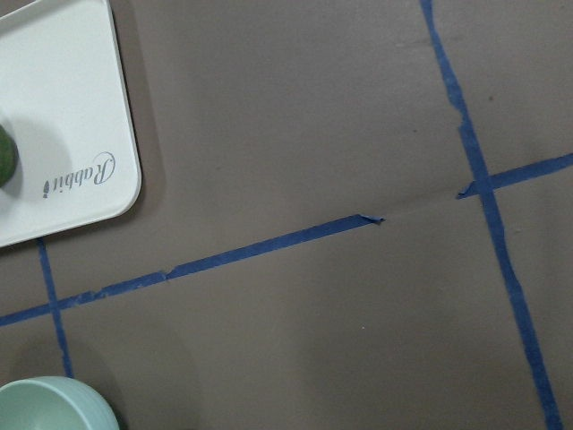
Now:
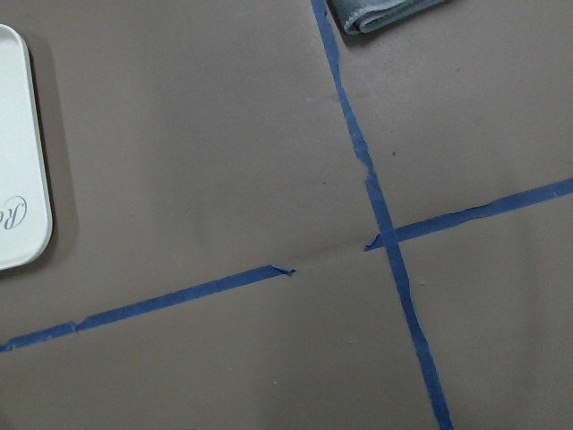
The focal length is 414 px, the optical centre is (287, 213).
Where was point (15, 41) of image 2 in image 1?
[99, 1]
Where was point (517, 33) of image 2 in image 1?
out of view
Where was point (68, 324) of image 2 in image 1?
[158, 273]
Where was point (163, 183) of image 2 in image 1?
[248, 135]
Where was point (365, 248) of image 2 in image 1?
[458, 196]
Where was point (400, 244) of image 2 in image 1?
[495, 191]
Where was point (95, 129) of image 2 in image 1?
[179, 84]
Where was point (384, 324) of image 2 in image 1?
[477, 272]
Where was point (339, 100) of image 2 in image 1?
[431, 45]
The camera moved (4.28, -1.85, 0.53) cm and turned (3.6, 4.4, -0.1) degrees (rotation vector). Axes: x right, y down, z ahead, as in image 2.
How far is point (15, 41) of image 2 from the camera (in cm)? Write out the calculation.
In image 1: (99, 1)
Lens distortion: small
With the camera's turn undone = (99, 1) rotated by (-3.6, -4.4, 0.1) degrees = (66, 25)
Shift in x = 66 - 15 = 51 px
Pixels from centre = 66 - 287 = -221 px
Depth = (focal length · move right - pixels from centre · move ahead) / shift = (414 · 4.28 - (-221) · 0.53) / 51 = (1771.92 - (-117.13)) / 51 = 1889.05 / 51 = 37.0 cm
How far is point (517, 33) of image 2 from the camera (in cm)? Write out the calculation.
In image 1: out of view, so can't triangulate
Depth by eye ≈ 28.9 cm
